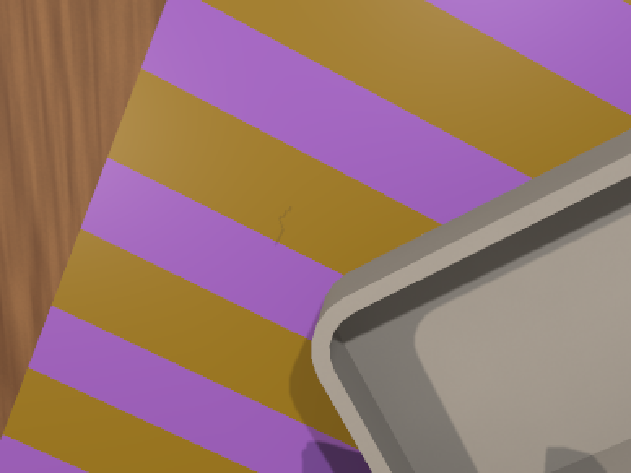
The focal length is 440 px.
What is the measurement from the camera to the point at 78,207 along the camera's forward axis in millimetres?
128

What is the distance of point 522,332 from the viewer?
11.4 cm

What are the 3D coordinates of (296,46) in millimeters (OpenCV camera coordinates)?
(-4, -47, 116)

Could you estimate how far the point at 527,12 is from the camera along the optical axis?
0.11 m

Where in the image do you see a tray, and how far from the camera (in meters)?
(623, 324), 0.111 meters

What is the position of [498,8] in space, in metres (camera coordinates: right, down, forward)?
(0.045, -0.055, 0.109)

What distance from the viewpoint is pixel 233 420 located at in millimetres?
129

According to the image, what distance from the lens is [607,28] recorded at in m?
0.11

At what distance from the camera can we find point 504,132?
0.11 m

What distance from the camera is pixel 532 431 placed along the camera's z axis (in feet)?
0.38

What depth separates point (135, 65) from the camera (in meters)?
0.12
